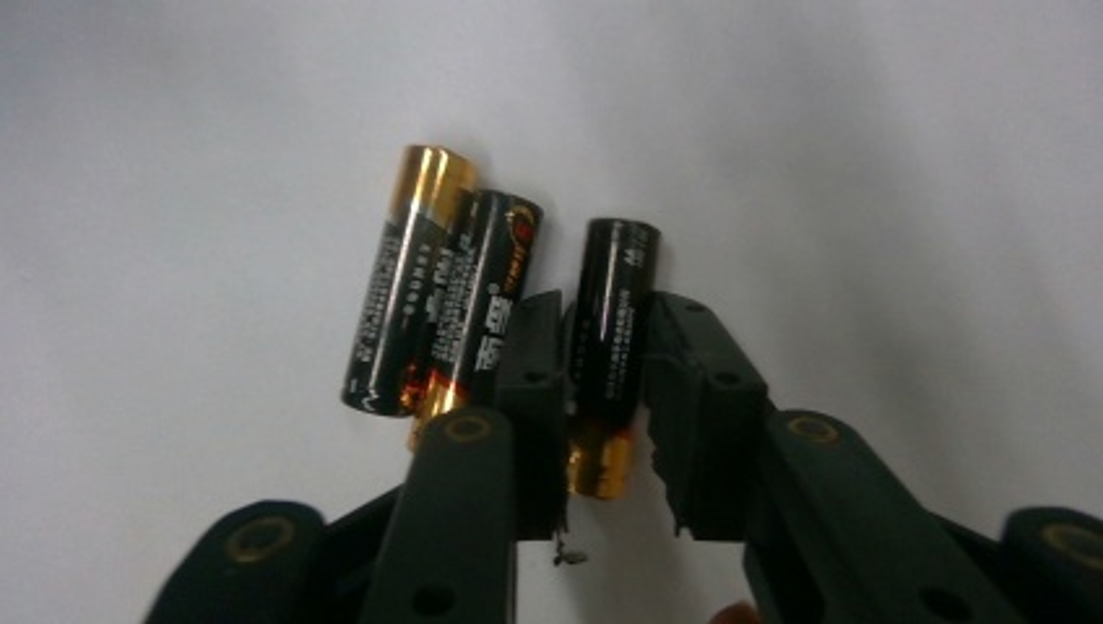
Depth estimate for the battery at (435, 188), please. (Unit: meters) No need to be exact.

0.10 m

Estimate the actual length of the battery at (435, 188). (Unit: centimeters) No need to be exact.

5 cm

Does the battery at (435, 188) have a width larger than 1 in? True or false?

false

